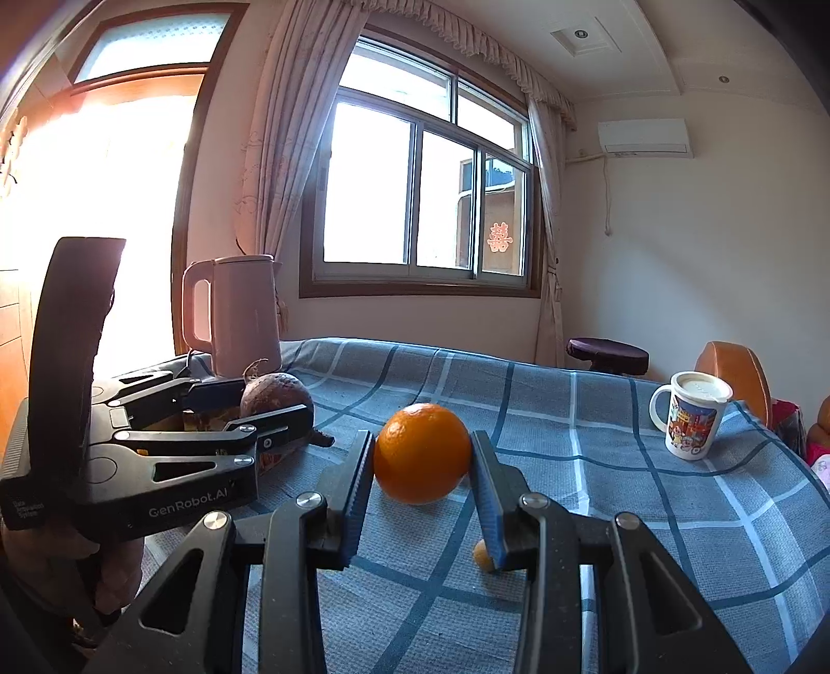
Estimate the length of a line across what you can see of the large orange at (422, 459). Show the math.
Physical span ≈ 3.6 cm
Endpoints: (422, 403), (422, 504)
Span in pixels = 504 − 403 = 101 px
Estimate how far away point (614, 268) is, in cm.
211.1
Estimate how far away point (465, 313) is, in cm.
188.1
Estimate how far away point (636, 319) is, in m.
2.036
